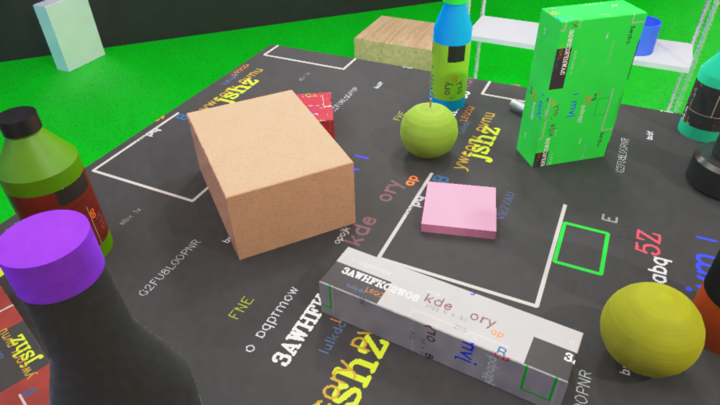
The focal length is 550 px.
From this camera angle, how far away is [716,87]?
612 millimetres

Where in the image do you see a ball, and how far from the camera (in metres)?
[652,329], 0.364 metres

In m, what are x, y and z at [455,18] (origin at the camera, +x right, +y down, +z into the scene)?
(0.114, -0.220, 0.655)

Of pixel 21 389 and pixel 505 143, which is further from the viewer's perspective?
pixel 505 143

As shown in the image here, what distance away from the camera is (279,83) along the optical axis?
803 mm

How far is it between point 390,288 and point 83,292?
10.51 inches

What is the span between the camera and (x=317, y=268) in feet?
1.63

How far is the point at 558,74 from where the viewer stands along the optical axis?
54.8 centimetres

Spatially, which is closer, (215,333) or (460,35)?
(215,333)

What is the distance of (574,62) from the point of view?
0.54 meters

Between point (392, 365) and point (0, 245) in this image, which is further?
point (392, 365)

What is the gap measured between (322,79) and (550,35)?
0.36m

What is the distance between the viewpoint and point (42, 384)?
0.36 meters

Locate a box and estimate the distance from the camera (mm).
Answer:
(578, 80), 558 mm

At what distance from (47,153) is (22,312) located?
139 mm

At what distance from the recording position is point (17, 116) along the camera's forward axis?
43.2 centimetres

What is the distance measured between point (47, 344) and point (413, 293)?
271 millimetres

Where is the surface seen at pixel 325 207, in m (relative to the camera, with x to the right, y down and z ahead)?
(-0.033, 0.005, 0.517)

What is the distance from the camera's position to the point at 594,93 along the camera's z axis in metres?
0.57
